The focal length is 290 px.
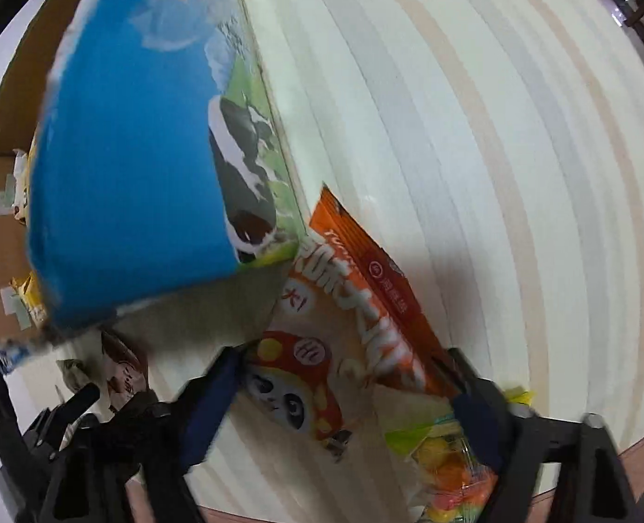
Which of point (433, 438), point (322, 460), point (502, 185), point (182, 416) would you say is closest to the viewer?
point (182, 416)

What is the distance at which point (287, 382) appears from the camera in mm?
109

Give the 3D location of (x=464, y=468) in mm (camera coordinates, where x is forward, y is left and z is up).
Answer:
(106, -73, -109)

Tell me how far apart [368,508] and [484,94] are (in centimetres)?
24.5

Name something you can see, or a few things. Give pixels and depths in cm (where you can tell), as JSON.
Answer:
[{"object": "panda packet", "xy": [342, 328]}, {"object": "bench", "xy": [481, 142], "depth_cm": 9.6}, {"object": "box", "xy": [123, 153]}]

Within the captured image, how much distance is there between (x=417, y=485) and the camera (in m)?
0.12

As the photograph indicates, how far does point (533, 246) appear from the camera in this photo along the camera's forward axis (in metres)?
0.10

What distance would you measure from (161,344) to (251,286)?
0.286 feet

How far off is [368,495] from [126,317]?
0.20m

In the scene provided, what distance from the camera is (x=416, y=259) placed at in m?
0.11

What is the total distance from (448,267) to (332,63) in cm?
10.3

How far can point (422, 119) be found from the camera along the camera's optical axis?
101 mm

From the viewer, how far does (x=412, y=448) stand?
12.0 centimetres

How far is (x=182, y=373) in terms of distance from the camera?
158mm

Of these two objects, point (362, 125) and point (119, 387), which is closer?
point (362, 125)

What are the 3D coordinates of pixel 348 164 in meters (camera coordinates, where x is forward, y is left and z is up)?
(0.112, -0.011, 0.040)

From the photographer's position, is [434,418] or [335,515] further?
[335,515]

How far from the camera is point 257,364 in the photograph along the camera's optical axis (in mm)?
110
